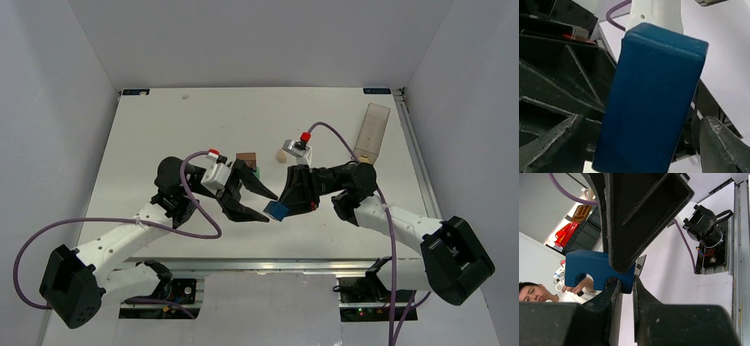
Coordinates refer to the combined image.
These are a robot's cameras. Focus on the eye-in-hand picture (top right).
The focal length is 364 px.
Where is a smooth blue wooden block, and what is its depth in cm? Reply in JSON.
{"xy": [647, 106], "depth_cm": 13.6}
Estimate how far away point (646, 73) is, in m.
0.133
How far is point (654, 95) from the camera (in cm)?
13.4
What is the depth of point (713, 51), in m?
0.694
